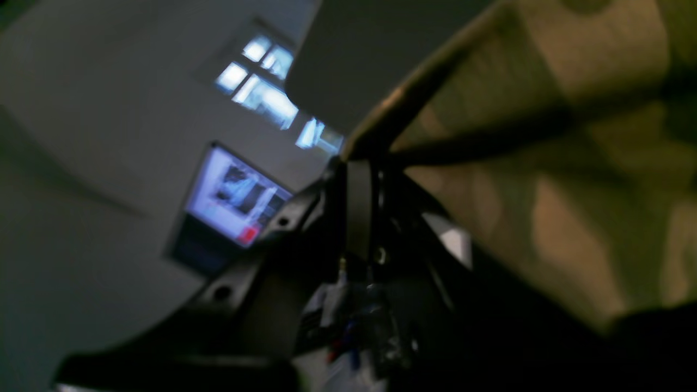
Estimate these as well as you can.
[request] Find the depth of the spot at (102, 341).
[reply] 147.6 cm
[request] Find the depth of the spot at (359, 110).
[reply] 75.6 cm
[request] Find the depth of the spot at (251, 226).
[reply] 106.9 cm
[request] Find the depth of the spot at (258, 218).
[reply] 104.0 cm
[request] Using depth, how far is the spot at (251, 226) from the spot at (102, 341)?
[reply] 117.4 cm
